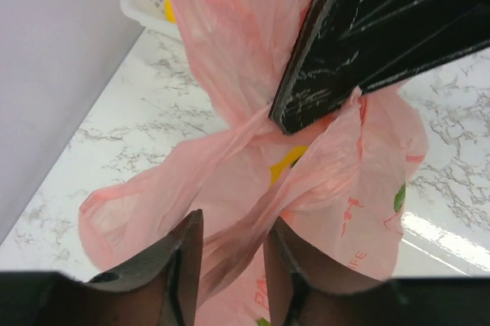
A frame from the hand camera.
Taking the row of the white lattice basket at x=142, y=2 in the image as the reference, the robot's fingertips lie below it.
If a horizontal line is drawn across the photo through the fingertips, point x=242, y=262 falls below it.
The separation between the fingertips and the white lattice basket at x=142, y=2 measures 0.44 m.
